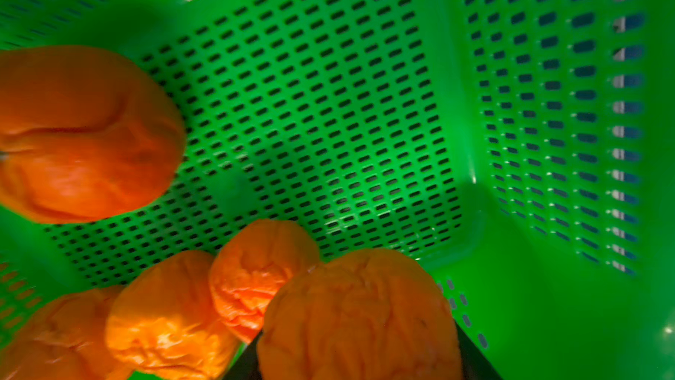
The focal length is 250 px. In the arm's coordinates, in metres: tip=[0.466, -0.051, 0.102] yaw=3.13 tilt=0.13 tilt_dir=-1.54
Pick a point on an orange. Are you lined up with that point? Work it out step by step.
Orange: pixel (359, 351)
Spot straight below the gripper: (356, 230)
Error right in the picture: about 0.001 m
Error up in the picture: about 0.023 m (as if seen from straight overhead; perspective puts the point's pixel below the landing spot)
Picture right, in the arm's axes = (cos(yaw), sin(yaw)) = (cos(3.13), sin(3.13)) = (-1.000, 0.012)
Picture up, in the arm's axes = (-sin(yaw), cos(yaw)) = (-0.012, -1.000)
Move = error right * picture right + error up * picture up = 0.001 * (-1.000, 0.012) + 0.023 * (-0.012, -1.000) = (-0.001, -0.023) m
New position = tip + move = (0.466, -0.051) + (-0.001, -0.023) = (0.465, -0.074) m
Length of the move = sqrt((-0.001)^2 + (-0.023)^2) = 0.023 m
Lined up (within 0.02 m)? 0.023 >= 0.02, so no
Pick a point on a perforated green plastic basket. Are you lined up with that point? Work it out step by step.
Perforated green plastic basket: pixel (473, 127)
Spot straight below the gripper: (356, 230)
Error right in the picture: about 0.068 m
Error up in the picture: about 0.067 m
Picture right, in the arm's axes = (cos(yaw), sin(yaw)) = (cos(3.13), sin(3.13)) = (-1.000, 0.012)
Picture up, in the arm's axes = (-sin(yaw), cos(yaw)) = (-0.012, -1.000)
Move = error right * picture right + error up * picture up = 0.068 * (-1.000, 0.012) + 0.067 * (-0.012, -1.000) = (-0.069, -0.066) m
New position = tip + move = (0.466, -0.051) + (-0.069, -0.066) = (0.397, -0.117) m
Length of the move = sqrt((-0.069)^2 + (-0.066)^2) = 0.095 m
Lined up (within 0.02 m)? 0.095 >= 0.02, so no
